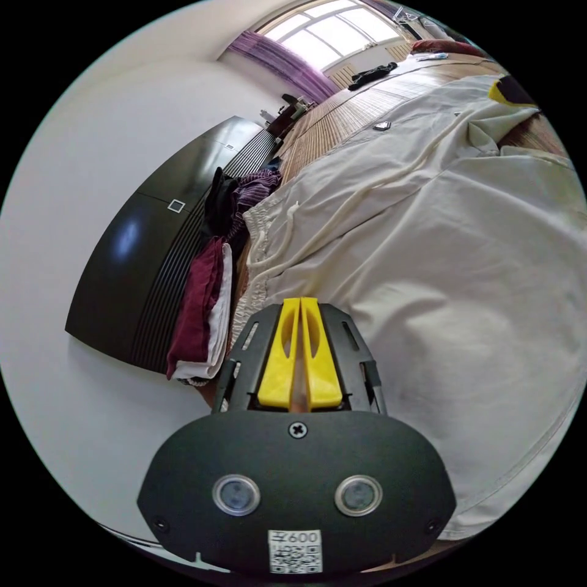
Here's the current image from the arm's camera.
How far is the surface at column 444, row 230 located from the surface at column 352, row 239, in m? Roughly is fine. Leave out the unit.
0.13
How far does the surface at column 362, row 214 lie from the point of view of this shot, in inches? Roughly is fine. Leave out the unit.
9
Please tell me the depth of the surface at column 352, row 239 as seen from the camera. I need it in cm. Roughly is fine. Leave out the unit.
25
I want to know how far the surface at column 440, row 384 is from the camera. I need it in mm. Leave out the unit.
112
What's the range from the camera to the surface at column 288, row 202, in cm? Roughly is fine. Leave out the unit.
43
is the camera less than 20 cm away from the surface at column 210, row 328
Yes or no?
no
